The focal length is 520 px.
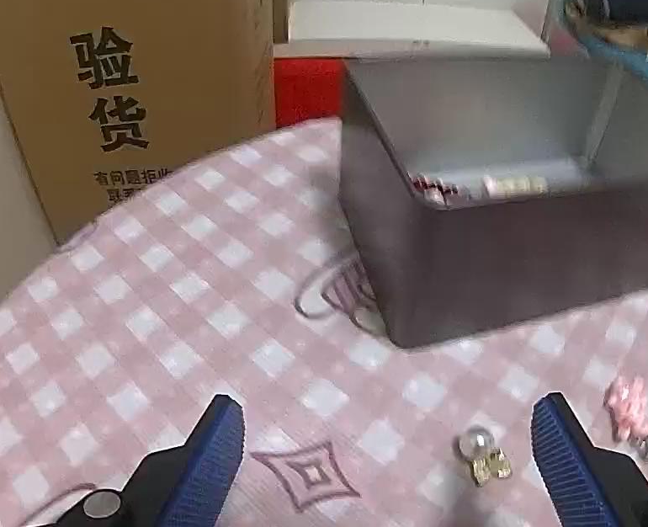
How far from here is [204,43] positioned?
713mm

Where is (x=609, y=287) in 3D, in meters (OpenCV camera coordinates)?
(0.114, 0.010, 0.187)

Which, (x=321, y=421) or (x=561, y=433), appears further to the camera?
(x=321, y=421)

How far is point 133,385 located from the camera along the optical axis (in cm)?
17.5

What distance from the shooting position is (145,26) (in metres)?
0.682

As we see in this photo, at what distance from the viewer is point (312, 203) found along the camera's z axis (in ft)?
0.785

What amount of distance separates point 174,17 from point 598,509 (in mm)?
770

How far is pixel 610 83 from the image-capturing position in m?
0.222

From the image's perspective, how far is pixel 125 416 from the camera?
166mm

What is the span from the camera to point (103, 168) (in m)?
0.872

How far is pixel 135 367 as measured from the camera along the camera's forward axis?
0.590 feet

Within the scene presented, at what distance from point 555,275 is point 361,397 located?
0.264 ft

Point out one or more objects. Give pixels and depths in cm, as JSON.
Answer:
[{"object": "grey metal tin", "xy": [524, 252], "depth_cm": 15.6}, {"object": "pink checked round table", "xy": [119, 347], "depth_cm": 18.6}, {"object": "pearl earring", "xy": [481, 456], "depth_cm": 15.3}, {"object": "tall cardboard box", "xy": [136, 42], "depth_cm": 70.2}]

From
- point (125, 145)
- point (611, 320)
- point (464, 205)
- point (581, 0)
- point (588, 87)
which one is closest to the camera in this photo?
point (464, 205)

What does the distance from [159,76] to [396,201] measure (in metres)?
0.712

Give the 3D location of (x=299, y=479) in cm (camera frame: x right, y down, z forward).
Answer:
(-0.9, 6.6, 15.2)

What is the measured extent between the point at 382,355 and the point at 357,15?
4.146 feet

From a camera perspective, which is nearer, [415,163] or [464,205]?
[464,205]
